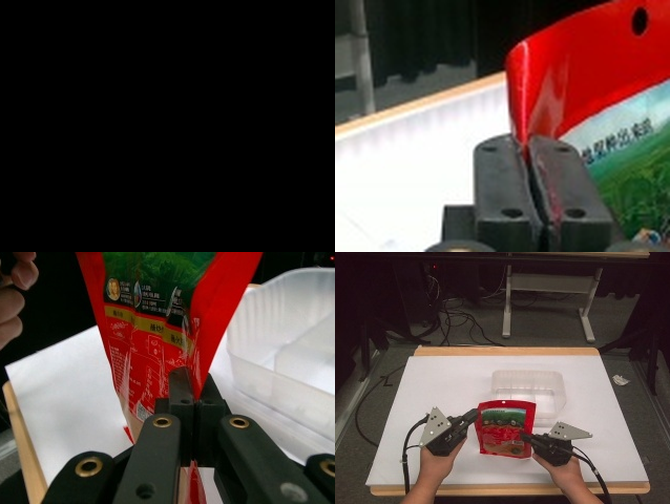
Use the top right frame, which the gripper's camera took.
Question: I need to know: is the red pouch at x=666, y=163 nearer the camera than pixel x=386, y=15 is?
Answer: Yes.

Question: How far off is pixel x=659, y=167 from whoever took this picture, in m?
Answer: 0.165 m.

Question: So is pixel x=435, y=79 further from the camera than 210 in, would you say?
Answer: No.

